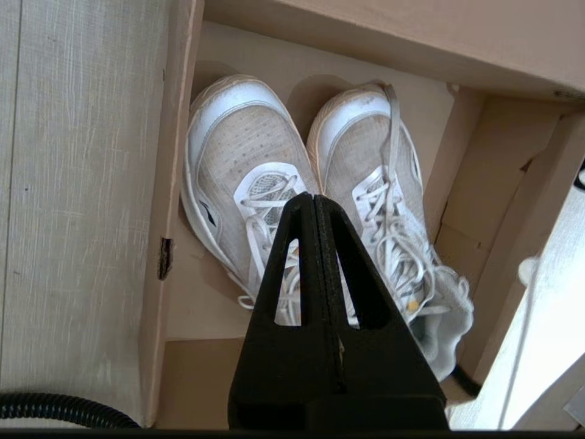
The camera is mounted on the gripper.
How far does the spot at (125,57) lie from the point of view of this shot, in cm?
30.1 cm.
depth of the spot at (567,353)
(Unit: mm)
636 mm.
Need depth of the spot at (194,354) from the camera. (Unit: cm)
32.2 cm.
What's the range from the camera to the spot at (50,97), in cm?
29.2 cm.
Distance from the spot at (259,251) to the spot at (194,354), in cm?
13.7 cm.
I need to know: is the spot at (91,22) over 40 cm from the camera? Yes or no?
No.
